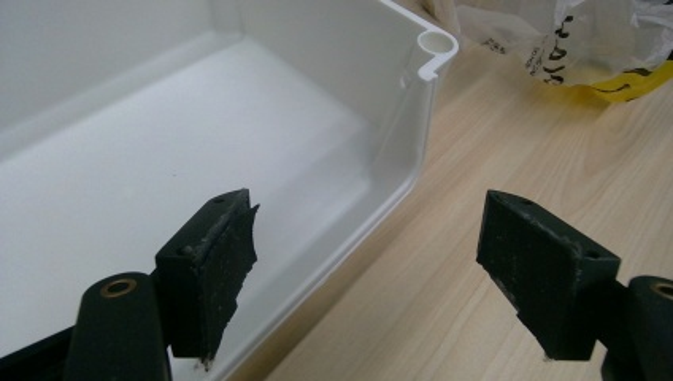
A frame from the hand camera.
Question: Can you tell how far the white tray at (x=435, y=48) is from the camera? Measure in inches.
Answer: around 6.2 in

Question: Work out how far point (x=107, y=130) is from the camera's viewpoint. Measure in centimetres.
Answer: around 21.2 cm

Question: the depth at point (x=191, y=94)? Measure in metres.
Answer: around 0.233 m

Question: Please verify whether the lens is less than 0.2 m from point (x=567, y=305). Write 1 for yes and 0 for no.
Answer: 1

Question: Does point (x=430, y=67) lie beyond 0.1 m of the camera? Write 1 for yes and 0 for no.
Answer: 1

